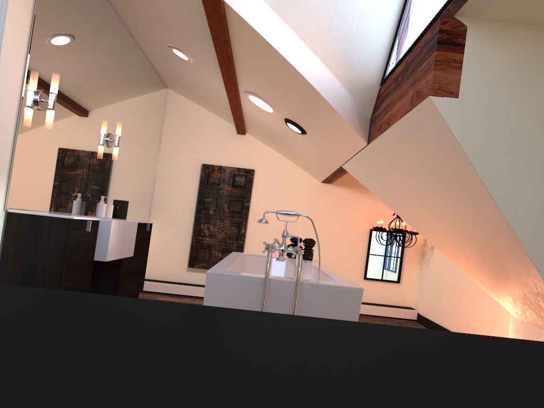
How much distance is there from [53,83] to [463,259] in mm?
2642

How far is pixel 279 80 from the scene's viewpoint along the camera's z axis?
3.22 metres

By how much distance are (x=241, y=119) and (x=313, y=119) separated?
1620 millimetres

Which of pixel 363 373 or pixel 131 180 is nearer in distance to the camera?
pixel 363 373

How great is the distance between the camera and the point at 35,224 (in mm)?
2577

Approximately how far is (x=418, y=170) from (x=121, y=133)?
2819 mm

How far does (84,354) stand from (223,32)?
108 inches

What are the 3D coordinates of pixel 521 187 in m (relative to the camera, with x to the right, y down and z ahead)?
(1.08, -0.15, 2.04)

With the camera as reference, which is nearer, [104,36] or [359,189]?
[104,36]

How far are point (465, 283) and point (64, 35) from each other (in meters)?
3.92

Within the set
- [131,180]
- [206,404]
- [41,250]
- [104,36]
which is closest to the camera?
[206,404]

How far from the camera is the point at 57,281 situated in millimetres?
2578

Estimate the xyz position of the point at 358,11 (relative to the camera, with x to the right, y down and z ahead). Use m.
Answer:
(0.51, -1.25, 2.78)

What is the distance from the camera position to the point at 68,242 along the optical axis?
8.46 feet

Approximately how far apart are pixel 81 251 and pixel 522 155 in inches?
93.1

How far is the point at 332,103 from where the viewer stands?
3031 mm

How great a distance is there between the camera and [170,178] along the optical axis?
581 centimetres

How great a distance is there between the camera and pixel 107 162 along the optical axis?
13.2ft

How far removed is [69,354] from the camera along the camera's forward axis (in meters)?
0.40

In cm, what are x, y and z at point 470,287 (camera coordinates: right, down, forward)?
(185, 60, 438)

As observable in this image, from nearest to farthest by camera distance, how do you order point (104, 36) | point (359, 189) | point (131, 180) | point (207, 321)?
point (207, 321)
point (104, 36)
point (131, 180)
point (359, 189)

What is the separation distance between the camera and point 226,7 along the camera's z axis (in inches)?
102
